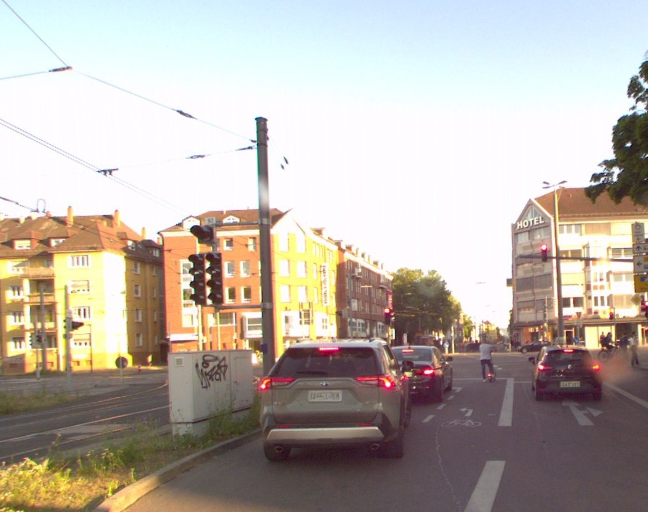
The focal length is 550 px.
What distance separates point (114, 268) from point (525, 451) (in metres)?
79.0

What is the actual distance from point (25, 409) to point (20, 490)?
13.3 metres

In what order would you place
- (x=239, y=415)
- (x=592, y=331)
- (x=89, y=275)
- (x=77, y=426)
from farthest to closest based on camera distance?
(x=89, y=275) → (x=592, y=331) → (x=77, y=426) → (x=239, y=415)

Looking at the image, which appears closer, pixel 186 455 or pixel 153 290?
pixel 186 455

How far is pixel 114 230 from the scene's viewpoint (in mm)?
88506

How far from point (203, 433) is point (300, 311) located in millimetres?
63771

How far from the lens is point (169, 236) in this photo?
7758 cm

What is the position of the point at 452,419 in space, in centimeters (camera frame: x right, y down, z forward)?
(259, 327, 1067)

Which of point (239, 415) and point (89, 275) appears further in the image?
point (89, 275)

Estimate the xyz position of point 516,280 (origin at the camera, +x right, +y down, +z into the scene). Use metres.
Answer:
(25.50, 2.78, 69.51)

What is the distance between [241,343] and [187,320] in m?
7.16

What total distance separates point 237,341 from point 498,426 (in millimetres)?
67264

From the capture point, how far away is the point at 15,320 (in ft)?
275

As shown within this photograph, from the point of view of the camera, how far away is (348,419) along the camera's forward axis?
22.1 ft

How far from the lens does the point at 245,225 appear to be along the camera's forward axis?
13.1m

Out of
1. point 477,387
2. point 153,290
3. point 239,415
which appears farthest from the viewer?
point 153,290

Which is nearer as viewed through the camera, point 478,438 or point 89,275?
point 478,438

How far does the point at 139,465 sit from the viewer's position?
7.71m

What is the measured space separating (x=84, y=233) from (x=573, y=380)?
78.9m

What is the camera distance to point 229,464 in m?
7.75

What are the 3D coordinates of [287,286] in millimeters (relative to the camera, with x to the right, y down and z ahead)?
(-3832, 4120, 75064)

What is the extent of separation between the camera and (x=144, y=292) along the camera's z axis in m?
86.3

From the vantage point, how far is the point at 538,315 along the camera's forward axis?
65.8 m
